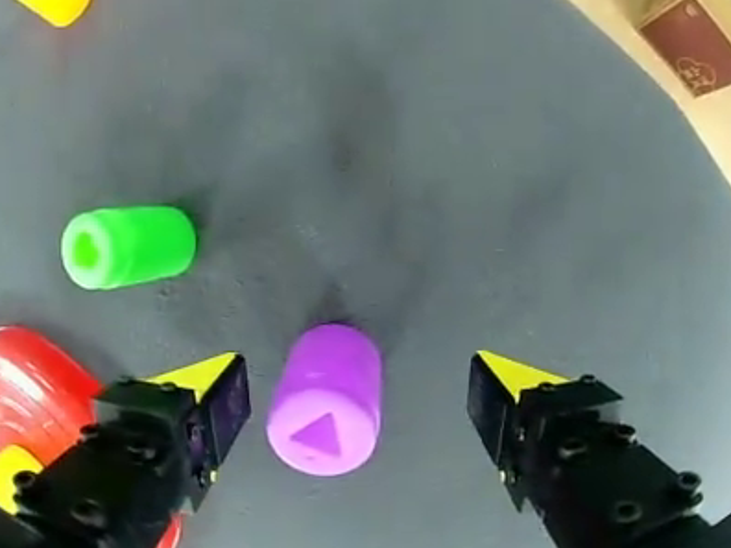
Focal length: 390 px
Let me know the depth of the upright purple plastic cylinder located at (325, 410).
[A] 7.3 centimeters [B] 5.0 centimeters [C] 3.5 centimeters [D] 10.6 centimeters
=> D
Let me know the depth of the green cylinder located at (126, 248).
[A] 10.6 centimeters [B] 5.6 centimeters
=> A
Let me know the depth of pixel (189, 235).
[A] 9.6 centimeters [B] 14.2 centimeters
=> B
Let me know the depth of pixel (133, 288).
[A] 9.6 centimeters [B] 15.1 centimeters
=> B
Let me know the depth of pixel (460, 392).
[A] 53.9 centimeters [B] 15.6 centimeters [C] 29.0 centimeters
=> B
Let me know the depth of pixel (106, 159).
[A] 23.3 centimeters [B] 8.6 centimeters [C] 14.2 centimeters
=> C
